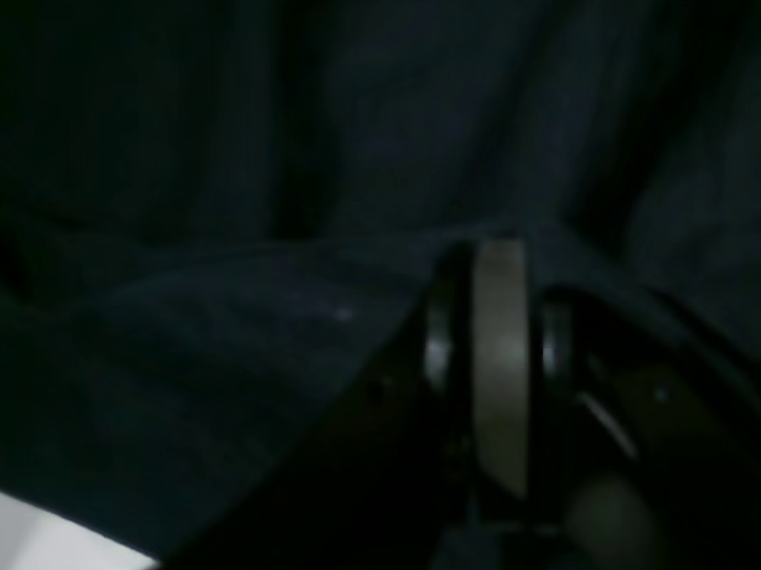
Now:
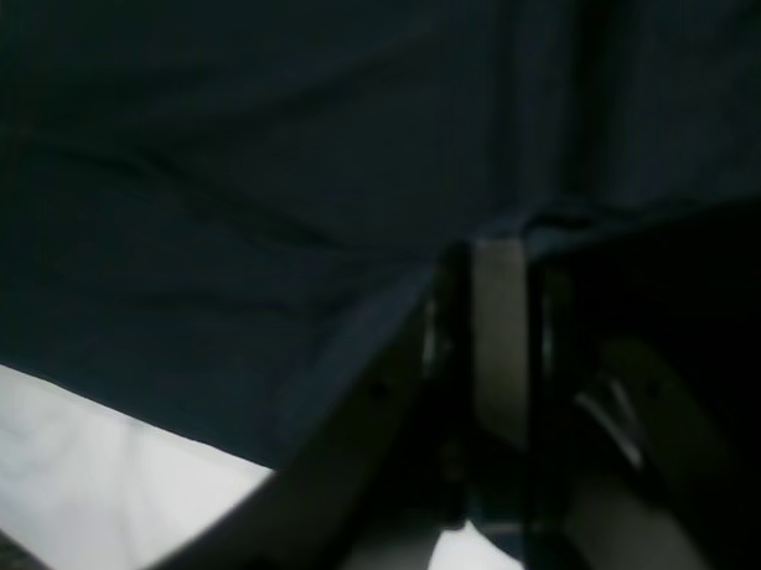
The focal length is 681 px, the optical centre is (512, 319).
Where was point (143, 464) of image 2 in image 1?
out of view
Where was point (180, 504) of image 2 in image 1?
out of view
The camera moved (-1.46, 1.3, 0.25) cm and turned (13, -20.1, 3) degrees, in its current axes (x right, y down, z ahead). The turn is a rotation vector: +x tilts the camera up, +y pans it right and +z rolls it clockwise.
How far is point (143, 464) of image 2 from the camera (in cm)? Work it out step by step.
In image 1: out of view, so can't triangulate
Estimated depth ≈ 35.1 cm
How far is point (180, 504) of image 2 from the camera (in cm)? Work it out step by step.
In image 1: out of view, so can't triangulate
Estimated depth ≈ 33.1 cm
